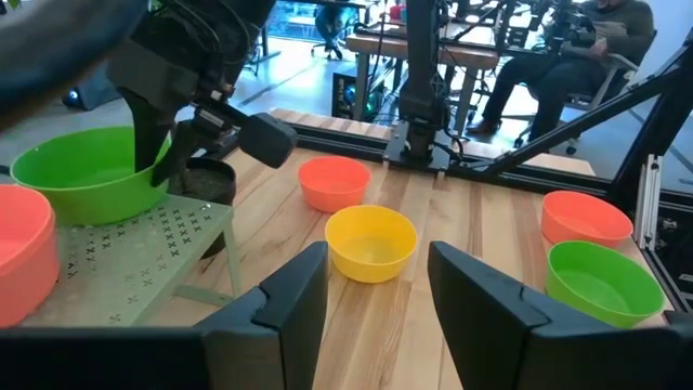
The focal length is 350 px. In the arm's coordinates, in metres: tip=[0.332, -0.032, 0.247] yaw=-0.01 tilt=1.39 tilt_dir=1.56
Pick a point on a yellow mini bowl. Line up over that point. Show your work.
Yellow mini bowl: pixel (369, 232)
Spot straight below the gripper: below the image
Error right in the image ≈ 0.025 m
Error up in the image ≈ 0.326 m
Image right, in the arm's axes = (cos(yaw), sin(yaw)) = (cos(-0.01), sin(-0.01)) = (1.000, -0.010)
Image up, in the arm's axes = (-sin(yaw), cos(yaw)) = (0.010, 1.000)
Move = error right × image right + error up × image up = 0.025 × (1.000, -0.010) + 0.326 × (0.010, 1.000) = (0.028, 0.326) m
New position = tip + move = (0.332, -0.032) + (0.028, 0.326) = (0.360, 0.294) m
Distance to move = √(0.028² + 0.326²) = 0.327 m
Lined up before the move (within 0.02 m)? 0.327 ≥ 0.02, so no
